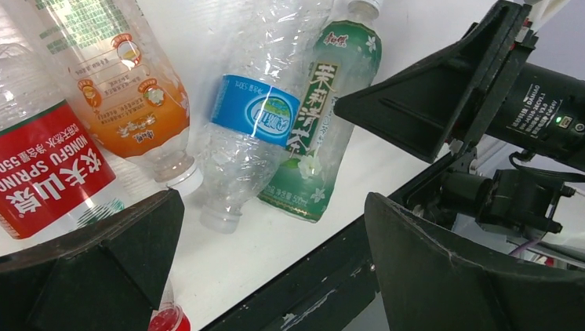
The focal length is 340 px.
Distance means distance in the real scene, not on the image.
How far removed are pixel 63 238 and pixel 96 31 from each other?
12.8 cm

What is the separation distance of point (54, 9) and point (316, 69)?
0.640 ft

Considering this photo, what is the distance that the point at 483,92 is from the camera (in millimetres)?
202

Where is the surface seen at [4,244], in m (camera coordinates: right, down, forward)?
(-0.188, 0.051, 0.215)

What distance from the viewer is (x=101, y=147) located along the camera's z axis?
0.760 feet

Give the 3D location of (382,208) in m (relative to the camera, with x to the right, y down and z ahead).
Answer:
(0.032, 0.015, 0.124)

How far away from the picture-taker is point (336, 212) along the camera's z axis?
0.410 m

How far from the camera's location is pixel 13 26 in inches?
7.72

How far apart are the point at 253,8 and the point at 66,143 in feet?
0.594

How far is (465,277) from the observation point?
6.8cm

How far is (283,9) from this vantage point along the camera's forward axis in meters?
0.265

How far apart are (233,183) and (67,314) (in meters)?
0.194

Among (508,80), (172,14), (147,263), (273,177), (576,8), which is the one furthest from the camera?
(576,8)

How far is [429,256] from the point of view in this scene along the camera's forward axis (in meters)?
0.085

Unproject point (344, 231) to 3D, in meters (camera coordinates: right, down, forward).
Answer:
(0.065, 0.083, 0.428)

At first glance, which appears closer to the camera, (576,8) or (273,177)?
(273,177)

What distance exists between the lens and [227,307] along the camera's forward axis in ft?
1.116

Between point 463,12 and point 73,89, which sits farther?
point 463,12

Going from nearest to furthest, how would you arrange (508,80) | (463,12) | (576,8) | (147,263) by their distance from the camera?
(147,263)
(508,80)
(463,12)
(576,8)

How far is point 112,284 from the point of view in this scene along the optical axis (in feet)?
0.294

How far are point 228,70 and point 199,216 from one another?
0.423 ft

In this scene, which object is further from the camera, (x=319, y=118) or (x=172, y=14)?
(x=319, y=118)

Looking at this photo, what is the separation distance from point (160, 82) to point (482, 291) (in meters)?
0.187
